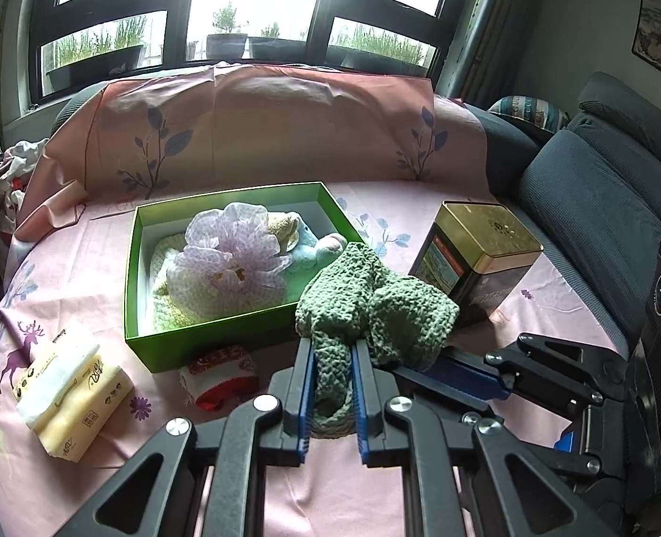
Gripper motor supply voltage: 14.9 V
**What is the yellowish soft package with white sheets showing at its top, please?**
A pack of tissues

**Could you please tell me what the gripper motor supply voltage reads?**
14.9 V

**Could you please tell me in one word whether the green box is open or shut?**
Open

**Estimate how far from the lens the gold-lidded dark tin at <478, 258> is. In centimeters, please.**
26.3

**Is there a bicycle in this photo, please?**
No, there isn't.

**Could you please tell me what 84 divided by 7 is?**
It is 12.

